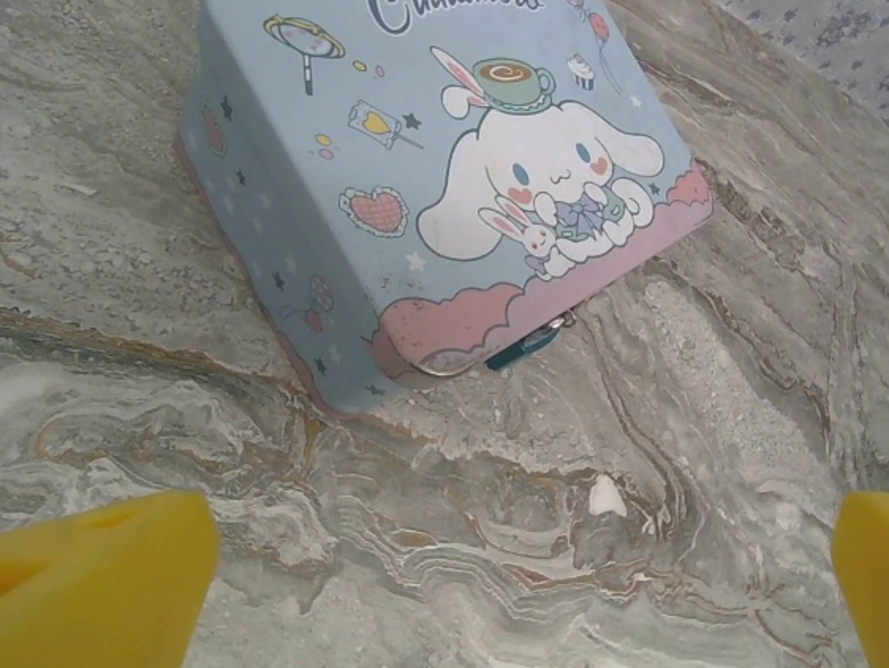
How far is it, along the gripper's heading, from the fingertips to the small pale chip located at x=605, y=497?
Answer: Roughly 14.1 cm.
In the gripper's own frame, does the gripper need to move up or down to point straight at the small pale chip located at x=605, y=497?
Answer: Down.
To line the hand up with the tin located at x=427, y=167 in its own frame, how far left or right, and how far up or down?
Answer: Left by 2.8 cm, up by 2.6 cm.
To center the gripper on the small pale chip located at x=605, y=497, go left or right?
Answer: Right.
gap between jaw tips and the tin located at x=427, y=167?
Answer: Roughly 12.1 cm.
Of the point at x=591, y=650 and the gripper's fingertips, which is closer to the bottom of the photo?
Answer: The point at x=591, y=650.
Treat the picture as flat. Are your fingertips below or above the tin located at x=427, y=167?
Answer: Below.
